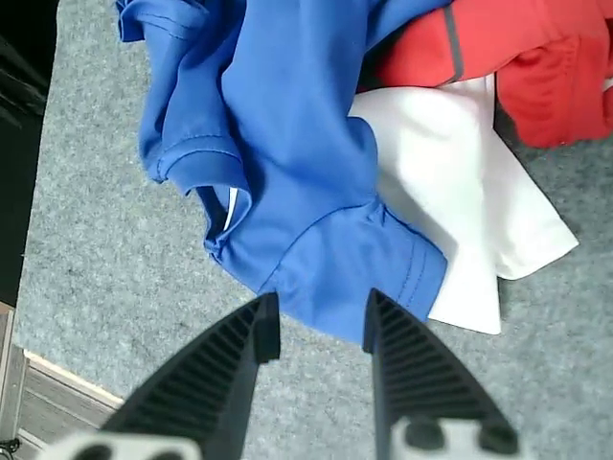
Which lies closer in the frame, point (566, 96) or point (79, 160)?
point (566, 96)

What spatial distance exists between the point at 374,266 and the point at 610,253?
0.125m

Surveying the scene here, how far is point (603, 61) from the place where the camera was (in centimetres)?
18.9

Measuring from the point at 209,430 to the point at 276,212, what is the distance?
0.577ft

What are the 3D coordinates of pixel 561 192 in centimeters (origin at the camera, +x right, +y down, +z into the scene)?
(13.7, -2.1, 23.1)

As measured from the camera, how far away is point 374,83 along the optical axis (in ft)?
0.725

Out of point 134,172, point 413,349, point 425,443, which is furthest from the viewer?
point 134,172

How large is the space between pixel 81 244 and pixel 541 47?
331 mm

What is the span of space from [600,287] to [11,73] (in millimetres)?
636

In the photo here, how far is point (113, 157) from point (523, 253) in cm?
28.5

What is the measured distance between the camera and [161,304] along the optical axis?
12.58 inches

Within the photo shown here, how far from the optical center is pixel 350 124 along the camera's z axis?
17.1 centimetres

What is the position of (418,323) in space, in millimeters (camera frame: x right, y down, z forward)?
(29, 24, 111)

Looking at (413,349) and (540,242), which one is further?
(540,242)

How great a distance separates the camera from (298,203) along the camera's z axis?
0.238m

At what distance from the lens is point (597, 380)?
23.0 cm

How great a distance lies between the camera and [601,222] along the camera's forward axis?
22.6 centimetres

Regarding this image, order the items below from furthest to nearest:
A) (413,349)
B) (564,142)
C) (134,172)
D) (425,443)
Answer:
(134,172) > (564,142) > (413,349) > (425,443)

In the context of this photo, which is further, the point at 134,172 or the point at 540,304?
the point at 134,172

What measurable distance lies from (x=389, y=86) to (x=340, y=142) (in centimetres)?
6.8

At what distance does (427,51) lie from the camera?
0.204 meters

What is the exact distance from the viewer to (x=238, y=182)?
0.736 ft

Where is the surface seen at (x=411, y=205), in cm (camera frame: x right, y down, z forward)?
(5.0, -1.2, 20.3)
